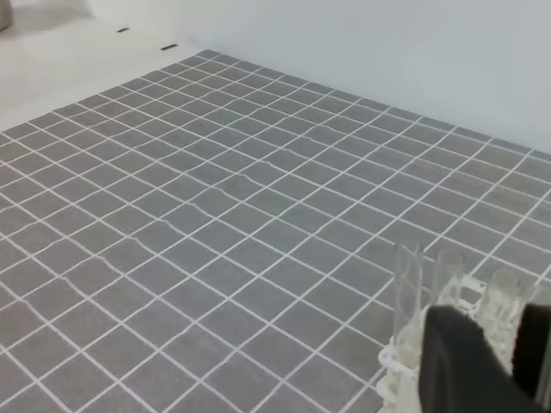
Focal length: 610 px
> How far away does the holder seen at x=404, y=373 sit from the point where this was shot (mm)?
The camera's distance to the holder seen at x=404, y=373 comes out to 364 millimeters.
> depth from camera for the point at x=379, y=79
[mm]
The point at x=379, y=79 is at a depth of 821 millimeters.
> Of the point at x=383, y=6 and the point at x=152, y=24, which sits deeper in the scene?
Of the two, the point at x=383, y=6 and the point at x=152, y=24, the farther is the point at x=152, y=24.
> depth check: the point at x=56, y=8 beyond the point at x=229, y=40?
Yes.
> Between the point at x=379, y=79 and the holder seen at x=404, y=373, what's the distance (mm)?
In the real scene, the point at x=379, y=79 and the holder seen at x=404, y=373 are separated by 532 millimeters, point to point.
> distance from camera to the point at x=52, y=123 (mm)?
The point at x=52, y=123 has a depth from the camera of 799 millimeters.
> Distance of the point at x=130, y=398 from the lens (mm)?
Measured from the camera, the point at x=130, y=398 is 426 millimeters away.
